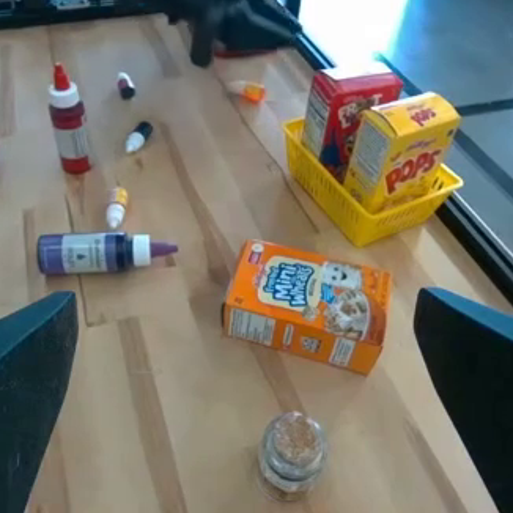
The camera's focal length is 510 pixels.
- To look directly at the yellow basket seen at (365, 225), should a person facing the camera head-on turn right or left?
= left
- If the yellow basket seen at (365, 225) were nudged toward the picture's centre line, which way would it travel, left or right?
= left
